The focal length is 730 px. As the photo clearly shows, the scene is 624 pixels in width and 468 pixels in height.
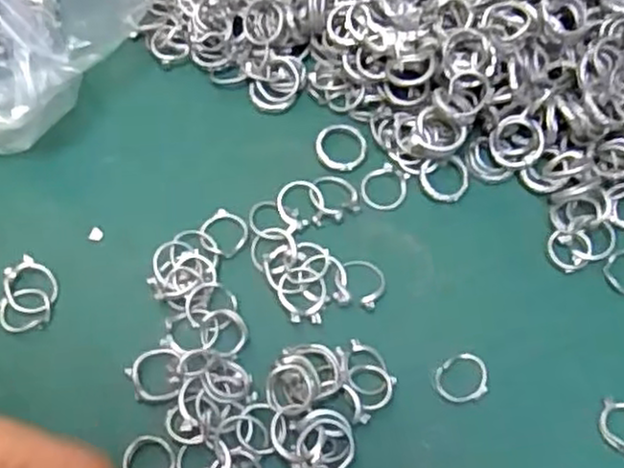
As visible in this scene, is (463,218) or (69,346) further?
(463,218)

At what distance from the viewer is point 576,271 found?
32.7 centimetres

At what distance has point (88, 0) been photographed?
14.53 inches

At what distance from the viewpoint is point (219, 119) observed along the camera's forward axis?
35.9cm

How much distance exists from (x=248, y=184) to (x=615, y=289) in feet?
0.561

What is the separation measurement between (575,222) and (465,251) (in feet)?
0.168

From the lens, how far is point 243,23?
0.365m

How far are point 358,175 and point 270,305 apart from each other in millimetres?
78

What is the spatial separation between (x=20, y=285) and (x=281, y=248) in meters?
0.114

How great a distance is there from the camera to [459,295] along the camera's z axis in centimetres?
32.1

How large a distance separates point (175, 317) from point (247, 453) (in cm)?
6.5

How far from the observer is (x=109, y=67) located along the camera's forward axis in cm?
37.0

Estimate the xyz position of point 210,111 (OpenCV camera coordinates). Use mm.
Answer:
(-50, -60, 361)

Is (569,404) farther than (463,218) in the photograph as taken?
No

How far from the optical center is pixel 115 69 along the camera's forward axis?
0.371 meters

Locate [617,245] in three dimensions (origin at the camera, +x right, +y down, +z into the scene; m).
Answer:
(0.138, 0.005, 0.332)

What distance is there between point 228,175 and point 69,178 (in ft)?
0.244

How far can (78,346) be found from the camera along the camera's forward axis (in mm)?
301

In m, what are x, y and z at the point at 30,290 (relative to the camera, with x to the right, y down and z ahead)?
(-0.121, 0.024, 0.312)

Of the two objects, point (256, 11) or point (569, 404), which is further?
point (256, 11)

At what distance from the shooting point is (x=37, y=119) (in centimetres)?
32.3
